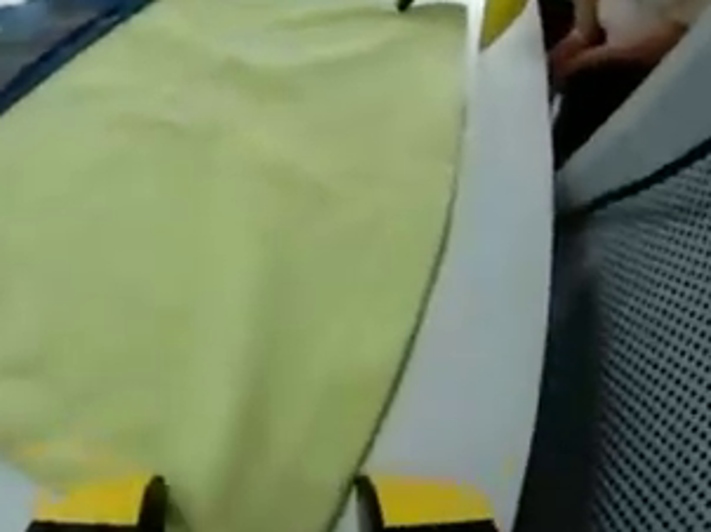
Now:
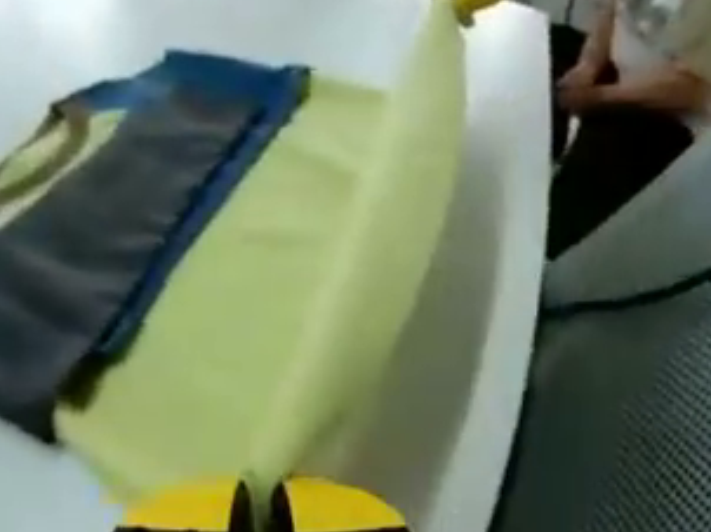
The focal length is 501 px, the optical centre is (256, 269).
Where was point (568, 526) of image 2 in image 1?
[649, 487]
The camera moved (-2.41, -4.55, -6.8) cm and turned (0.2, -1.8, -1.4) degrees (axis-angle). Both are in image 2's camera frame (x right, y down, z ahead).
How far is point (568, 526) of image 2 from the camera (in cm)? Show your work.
In image 1: (649, 487)
Lens distortion: too large to triangulate
Depth by eye ~ 15.5 cm
